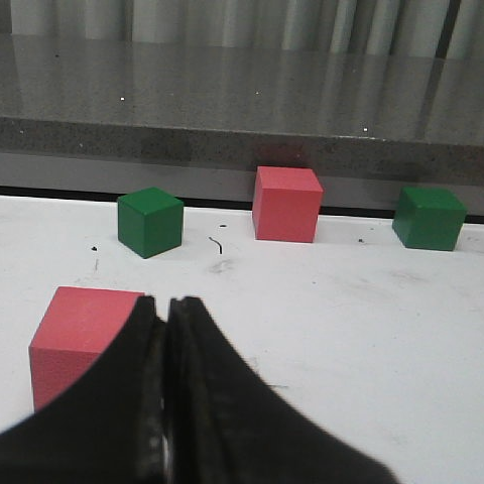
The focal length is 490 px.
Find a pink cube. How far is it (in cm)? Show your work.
Position in the image: (77, 333)
Opposite edges: (33, 397), (101, 290)
Apparent span = √((101 − 33)² + (397 − 290)²) = 127 px
True span ≈ 7.5 cm
Depth = focal length × true span ÷ apparent span = 490 × 7.5 ÷ 127 = 28.9 cm
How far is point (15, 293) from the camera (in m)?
0.42
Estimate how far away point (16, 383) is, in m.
0.33
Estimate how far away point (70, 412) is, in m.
0.07
